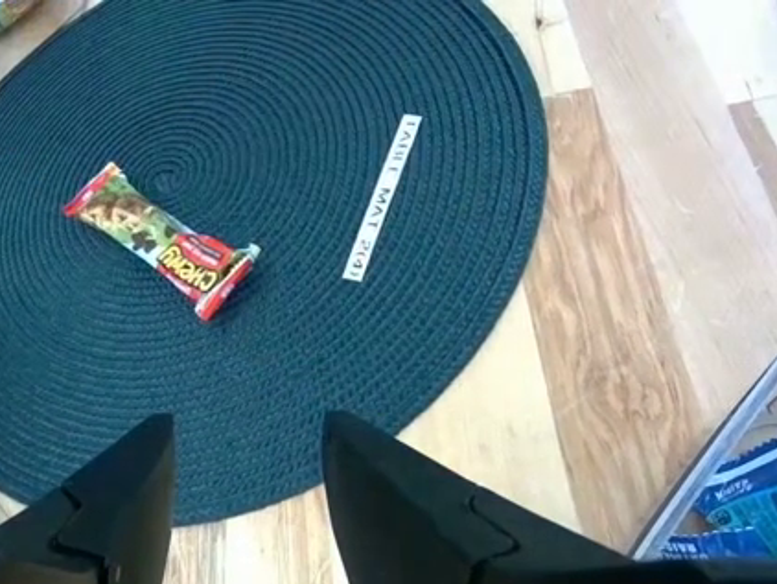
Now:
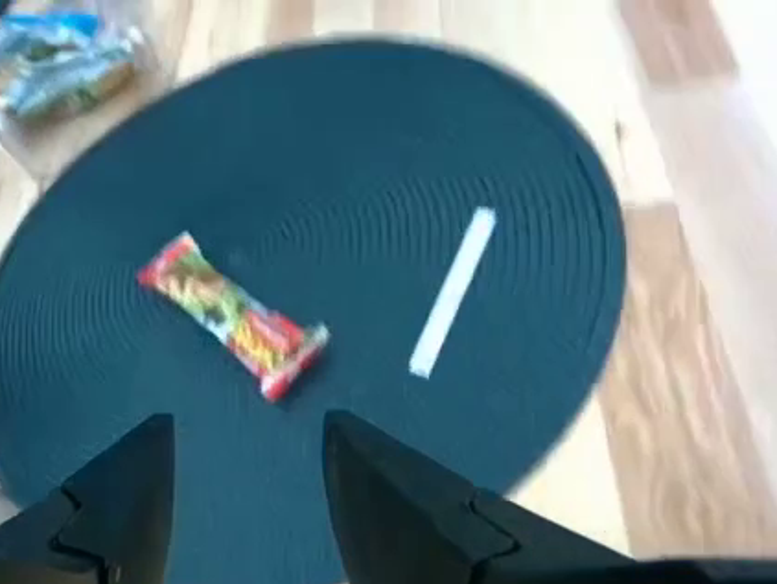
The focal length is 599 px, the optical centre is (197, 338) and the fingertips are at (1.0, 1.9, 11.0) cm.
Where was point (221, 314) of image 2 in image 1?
[150, 240]
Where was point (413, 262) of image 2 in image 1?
[340, 169]
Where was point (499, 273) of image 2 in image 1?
[426, 175]
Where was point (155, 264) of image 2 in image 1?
[80, 194]
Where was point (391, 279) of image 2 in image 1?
[319, 188]
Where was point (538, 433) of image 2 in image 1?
[471, 329]
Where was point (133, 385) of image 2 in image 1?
[67, 320]
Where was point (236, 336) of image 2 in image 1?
[166, 260]
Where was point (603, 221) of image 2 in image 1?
[525, 112]
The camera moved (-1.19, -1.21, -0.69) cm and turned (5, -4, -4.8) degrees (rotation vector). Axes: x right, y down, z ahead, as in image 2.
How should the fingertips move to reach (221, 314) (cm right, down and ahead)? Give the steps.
Same point in image 1: (150, 240)
Lens distortion: small
With the camera's turn undone = (150, 240) rotated by (-5, 4, 4.8) degrees = (198, 291)
Parallax in x = 198 - 221 = -23 px
Pixels from centre = 198 - 197 = 1 px
Depth = (focal length * move right - pixels from centre * move ahead) / parallax = (599 * (-1.19) - 1 * (-0.69)) / (-23) = (-712.81 - (-0.69)) / (-23) = -712.12 / (-23) = 31.0 cm
Right of the camera = (x - centre x) * depth / focal length = (221 - 197) * 31.0 / 599 = 1.2 cm
Down from the camera = (y - centre y) * depth / focal length = (314 - 338) * 31.0 / 599 = -1.2 cm
Offset = (right, down, depth) - fingertips = (1.2, -1.2, 31.0) - (1.0, 1.9, 11.0) = (0.2, -3.1, 20.0) cm
If I closed now, would that point be between the fingertips? no
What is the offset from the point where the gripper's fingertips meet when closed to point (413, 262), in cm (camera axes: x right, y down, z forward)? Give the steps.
Same point in image 1: (340, 169)
Lens distortion: small
With the camera's turn undone = (340, 169) rotated by (-5, 4, 4.8) degrees = (393, 236)
Parallax in y = 236 - 262 = -26 px
Pixels from centre = 236 - 338 = -102 px
Depth = (focal length * move down - pixels from centre * move ahead) / parallax = (599 * (-1.21) - (-102) * (-0.69)) / (-26) = (-724.79 - 70.38) / (-26) = -795.17 / (-26) = 30.6 cm
Right of the camera = (x - centre x) * depth / focal length = (413 - 197) * 30.6 / 599 = 11.0 cm
Down from the camera = (y - centre y) * depth / focal length = (262 - 338) * 30.6 / 599 = -3.9 cm
Offset = (right, down, depth) - fingertips = (11.0, -3.9, 30.6) - (1.0, 1.9, 11.0) = (10.0, -5.8, 19.6) cm
If I closed now, would that point be between the fingertips? no
